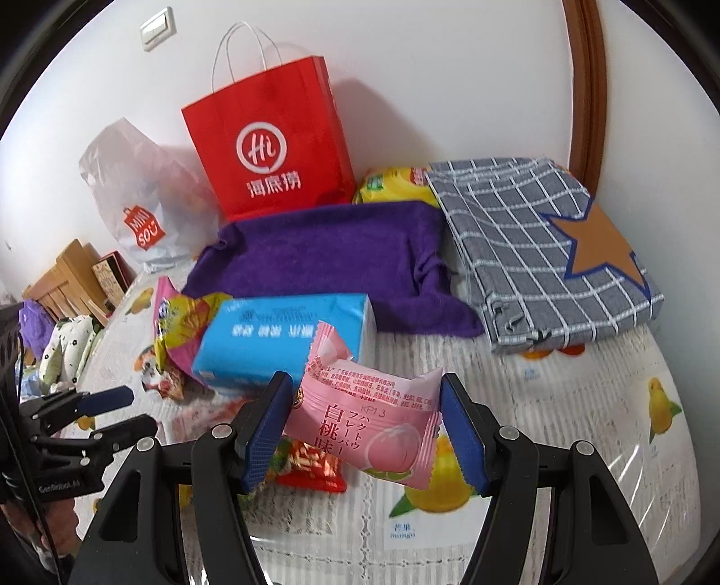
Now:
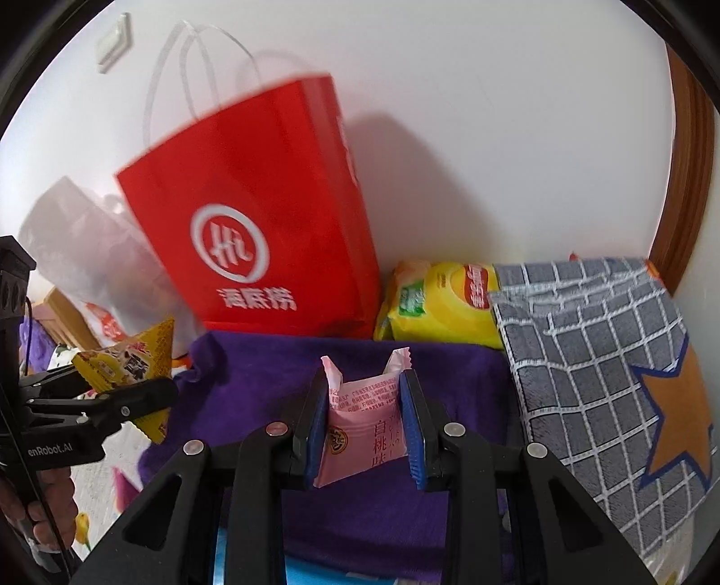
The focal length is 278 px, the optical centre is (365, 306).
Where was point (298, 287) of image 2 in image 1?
[303, 170]
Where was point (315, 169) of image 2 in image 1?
[318, 99]
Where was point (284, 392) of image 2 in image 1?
[290, 246]
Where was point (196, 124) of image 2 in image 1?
[253, 76]
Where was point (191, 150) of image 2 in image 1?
[246, 91]
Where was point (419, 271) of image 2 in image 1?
[379, 170]
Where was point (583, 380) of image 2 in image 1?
[498, 216]
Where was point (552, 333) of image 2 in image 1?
[471, 194]
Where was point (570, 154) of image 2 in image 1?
[480, 94]
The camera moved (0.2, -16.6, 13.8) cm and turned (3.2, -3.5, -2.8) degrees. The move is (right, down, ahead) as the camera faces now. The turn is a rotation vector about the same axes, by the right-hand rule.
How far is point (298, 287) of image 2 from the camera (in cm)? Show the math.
Match in image 1: (303, 170)
Lens distortion: too large to triangulate
Depth ~ 24.4 cm
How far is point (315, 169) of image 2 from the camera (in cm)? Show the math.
Match in image 1: (318, 99)
Lens distortion: too large to triangulate
Depth ~ 16.2 cm
